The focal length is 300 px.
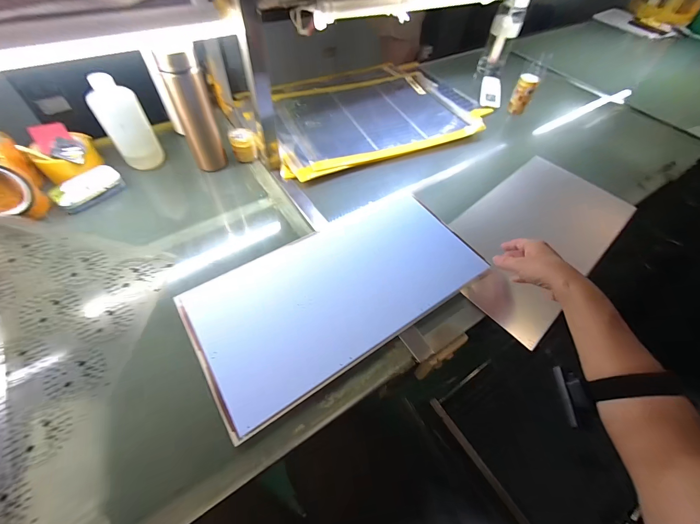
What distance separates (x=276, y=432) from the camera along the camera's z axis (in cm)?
38.5

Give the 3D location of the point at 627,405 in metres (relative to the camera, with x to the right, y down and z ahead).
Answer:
(0.280, 0.145, 0.303)

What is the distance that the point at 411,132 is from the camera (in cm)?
79.0

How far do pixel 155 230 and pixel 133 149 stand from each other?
0.566 feet

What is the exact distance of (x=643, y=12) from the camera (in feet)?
5.631

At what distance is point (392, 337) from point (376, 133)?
546mm

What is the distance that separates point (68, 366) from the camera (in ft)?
0.958

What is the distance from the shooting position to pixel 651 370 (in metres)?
0.311

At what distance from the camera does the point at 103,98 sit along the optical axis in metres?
0.532

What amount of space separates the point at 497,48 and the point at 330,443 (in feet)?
4.151

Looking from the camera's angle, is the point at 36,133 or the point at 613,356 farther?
the point at 36,133

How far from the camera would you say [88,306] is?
1.044 ft

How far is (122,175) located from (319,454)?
669mm

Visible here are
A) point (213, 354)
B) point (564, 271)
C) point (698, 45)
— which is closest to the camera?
point (564, 271)

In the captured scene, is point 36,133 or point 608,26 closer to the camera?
point 36,133

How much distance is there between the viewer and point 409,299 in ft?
1.639

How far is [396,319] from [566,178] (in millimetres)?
599

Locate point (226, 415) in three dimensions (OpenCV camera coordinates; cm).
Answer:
(-15.8, 19.7, 38.5)

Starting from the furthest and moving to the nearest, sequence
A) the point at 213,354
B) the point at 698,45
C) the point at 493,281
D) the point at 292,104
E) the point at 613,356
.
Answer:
the point at 698,45 > the point at 292,104 > the point at 493,281 > the point at 213,354 > the point at 613,356

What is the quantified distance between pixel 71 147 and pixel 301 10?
0.483m

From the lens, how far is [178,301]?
1.535ft

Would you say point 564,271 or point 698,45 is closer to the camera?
point 564,271

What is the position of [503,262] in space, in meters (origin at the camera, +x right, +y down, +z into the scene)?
(0.232, 0.001, 0.454)
